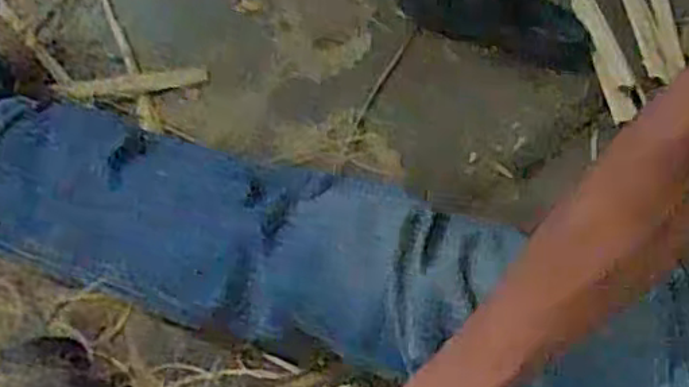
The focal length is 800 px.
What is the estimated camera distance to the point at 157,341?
0.72 metres

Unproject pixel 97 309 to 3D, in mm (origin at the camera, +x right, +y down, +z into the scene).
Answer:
(-201, 97, 737)

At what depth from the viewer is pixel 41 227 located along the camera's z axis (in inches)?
31.61

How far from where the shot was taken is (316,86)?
3.112 ft

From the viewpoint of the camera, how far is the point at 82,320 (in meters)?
0.74

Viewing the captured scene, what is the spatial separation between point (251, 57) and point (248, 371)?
1.752 ft

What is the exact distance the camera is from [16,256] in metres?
0.80

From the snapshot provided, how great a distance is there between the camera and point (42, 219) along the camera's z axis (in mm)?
805

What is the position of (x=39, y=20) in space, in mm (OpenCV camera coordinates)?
(-336, -199, 995)

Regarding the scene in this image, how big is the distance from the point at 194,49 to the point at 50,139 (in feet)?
1.13

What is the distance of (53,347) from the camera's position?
0.69m

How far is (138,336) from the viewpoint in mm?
717

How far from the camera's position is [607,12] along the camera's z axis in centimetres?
88.1

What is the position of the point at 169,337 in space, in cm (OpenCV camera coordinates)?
(-14.1, 12.1, 72.2)
